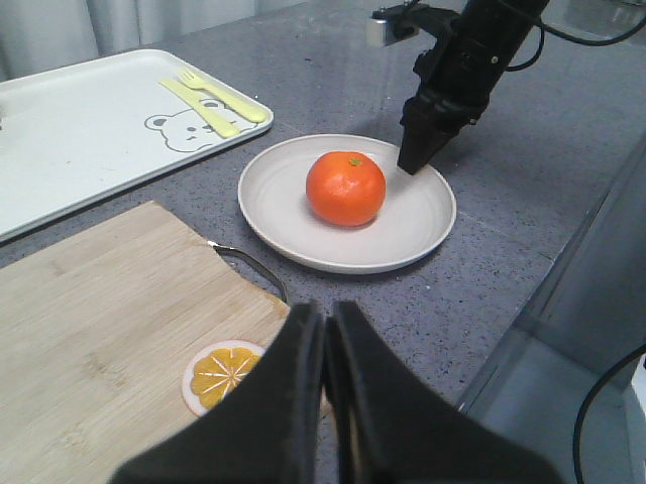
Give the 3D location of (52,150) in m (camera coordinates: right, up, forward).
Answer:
(-0.272, 0.069, 0.500)

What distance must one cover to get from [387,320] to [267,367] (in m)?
0.296

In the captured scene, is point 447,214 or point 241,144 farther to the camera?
point 241,144

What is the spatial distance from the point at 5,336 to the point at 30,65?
473mm

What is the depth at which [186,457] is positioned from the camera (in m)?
0.061

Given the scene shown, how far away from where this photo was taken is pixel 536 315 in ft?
4.452

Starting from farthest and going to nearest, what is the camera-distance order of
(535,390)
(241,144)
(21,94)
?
(535,390) > (21,94) > (241,144)

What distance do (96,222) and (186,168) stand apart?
108 mm

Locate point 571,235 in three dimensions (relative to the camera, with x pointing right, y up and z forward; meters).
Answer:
(0.234, -0.015, 0.470)

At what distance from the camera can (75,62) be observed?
68.1cm

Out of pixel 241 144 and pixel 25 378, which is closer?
pixel 25 378

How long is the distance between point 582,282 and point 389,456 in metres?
1.318

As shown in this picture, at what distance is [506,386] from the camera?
1.337m

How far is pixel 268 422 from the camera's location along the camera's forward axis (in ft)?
0.227

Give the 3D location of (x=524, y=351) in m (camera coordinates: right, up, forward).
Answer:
(0.574, -0.377, 1.426)

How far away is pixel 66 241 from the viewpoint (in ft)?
1.271

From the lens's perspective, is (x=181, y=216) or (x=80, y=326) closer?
(x=80, y=326)

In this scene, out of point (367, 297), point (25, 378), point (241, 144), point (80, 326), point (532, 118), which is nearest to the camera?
point (25, 378)

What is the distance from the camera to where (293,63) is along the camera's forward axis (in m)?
0.735

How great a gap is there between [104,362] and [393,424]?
28.8cm

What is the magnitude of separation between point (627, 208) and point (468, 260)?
2.644 feet

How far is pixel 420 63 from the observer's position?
0.453 metres

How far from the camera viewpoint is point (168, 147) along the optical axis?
0.523 metres
